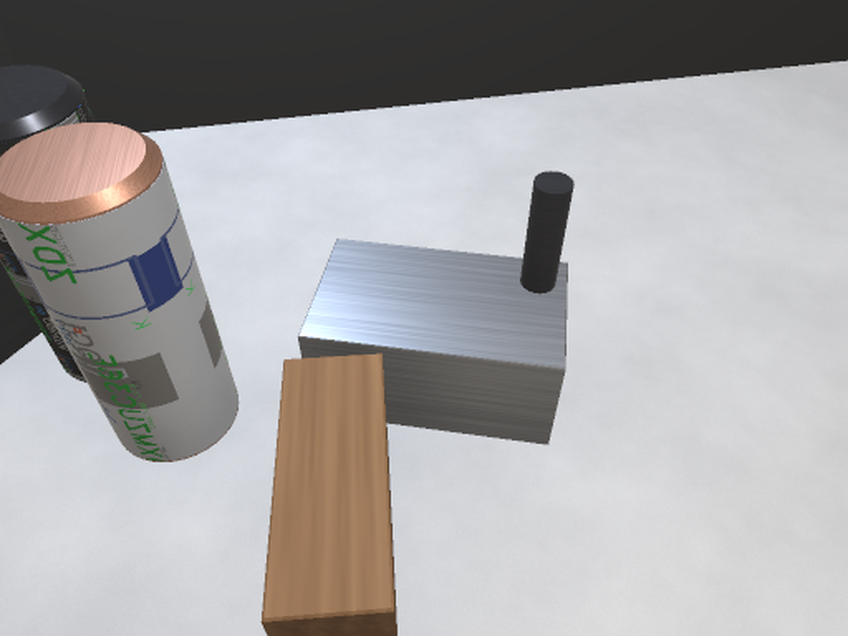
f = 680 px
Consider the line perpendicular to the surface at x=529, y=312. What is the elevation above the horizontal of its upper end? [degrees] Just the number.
90
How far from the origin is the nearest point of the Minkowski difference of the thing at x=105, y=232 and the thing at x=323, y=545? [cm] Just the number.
3.2
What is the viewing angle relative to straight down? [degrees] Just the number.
44
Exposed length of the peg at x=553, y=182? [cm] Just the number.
5.1
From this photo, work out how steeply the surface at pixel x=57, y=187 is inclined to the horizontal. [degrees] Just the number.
0
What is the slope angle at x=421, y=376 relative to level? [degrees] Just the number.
90
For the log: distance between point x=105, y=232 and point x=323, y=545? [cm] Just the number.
11.4
